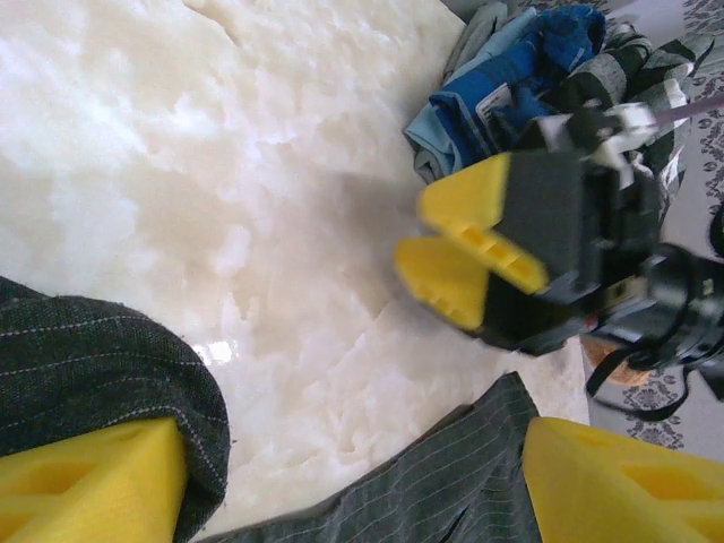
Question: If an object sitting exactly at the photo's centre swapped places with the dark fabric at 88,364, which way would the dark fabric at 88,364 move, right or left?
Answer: right

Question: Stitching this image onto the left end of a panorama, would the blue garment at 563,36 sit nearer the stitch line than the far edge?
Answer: yes

